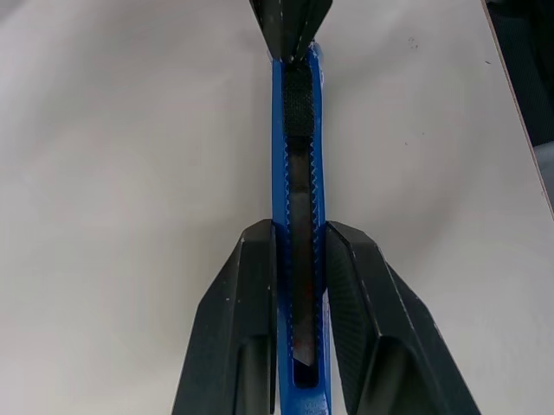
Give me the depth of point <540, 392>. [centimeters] Looks like 9.0 cm.
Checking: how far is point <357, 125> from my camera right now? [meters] The depth is 0.106 m.
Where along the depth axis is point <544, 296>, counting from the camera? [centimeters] Around 9.6 cm.
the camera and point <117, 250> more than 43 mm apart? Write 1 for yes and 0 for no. 1
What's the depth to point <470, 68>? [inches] About 4.4 in from the camera.
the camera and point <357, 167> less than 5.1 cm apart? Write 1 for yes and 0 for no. 0
